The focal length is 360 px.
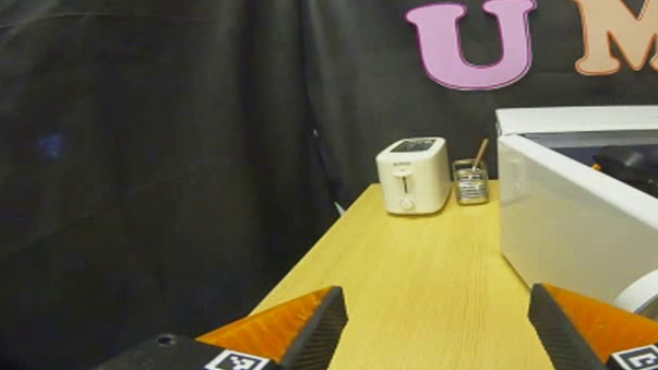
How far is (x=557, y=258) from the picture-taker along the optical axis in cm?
29.5

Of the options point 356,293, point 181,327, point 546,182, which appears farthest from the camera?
point 181,327

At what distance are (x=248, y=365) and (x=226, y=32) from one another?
795mm

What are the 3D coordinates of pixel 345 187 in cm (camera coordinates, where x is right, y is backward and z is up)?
(4.6, -99.1, -0.7)

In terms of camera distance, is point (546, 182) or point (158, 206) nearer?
point (546, 182)

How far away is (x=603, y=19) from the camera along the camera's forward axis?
0.519 metres

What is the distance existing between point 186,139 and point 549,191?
664 millimetres

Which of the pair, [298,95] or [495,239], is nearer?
[495,239]

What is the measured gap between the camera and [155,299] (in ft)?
2.125

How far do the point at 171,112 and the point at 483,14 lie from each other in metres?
0.725

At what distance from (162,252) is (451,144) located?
2.409ft

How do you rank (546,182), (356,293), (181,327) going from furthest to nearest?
(181,327), (356,293), (546,182)

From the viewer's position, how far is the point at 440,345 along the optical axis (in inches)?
13.89

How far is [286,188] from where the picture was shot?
3.002 feet

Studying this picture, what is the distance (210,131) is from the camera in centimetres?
72.9

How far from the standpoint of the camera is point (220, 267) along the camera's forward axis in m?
0.777

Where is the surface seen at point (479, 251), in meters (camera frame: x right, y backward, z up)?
(0.241, -0.525, -0.129)

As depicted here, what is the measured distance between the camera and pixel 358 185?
97.6 centimetres

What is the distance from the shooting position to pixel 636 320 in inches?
3.15

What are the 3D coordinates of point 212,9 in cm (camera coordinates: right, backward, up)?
(-29.7, -67.1, 42.8)

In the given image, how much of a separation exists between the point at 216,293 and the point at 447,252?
54.2 cm

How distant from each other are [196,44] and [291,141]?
374 millimetres
